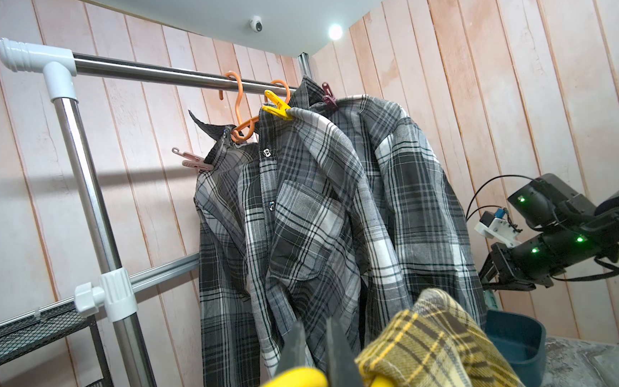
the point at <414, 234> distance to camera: 34.6 cm.
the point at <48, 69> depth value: 26.3 cm.
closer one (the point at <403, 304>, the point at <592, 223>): The point at <403, 304>.
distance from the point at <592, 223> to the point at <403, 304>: 30.9 cm.
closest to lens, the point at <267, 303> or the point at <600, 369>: The point at <267, 303>.
